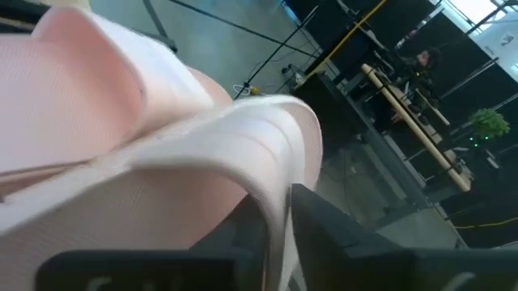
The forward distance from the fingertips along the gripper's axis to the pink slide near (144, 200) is 11 millimetres.
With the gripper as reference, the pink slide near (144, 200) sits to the left.
